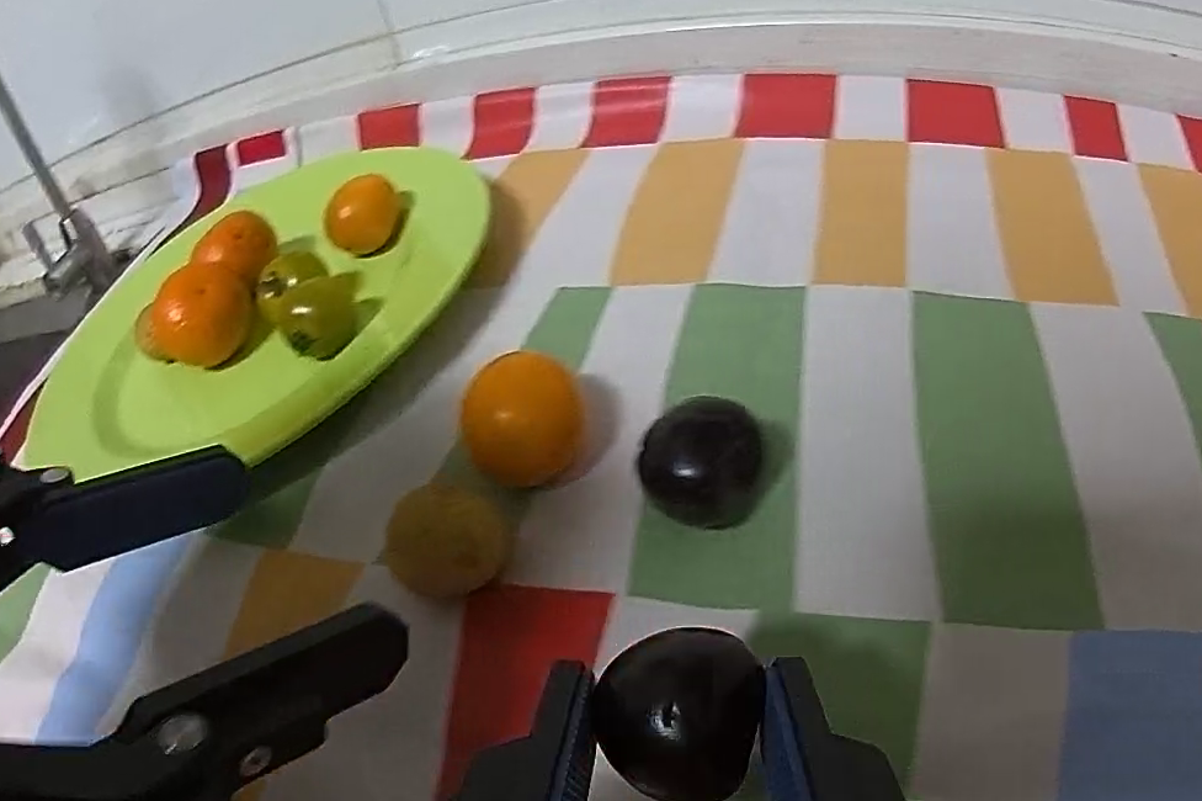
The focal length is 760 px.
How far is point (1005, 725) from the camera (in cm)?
13.5
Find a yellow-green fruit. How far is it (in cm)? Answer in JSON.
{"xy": [443, 534], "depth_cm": 16.2}
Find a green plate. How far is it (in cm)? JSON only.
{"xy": [115, 406], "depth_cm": 24.8}
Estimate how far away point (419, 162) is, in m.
0.297
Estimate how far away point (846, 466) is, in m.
0.182
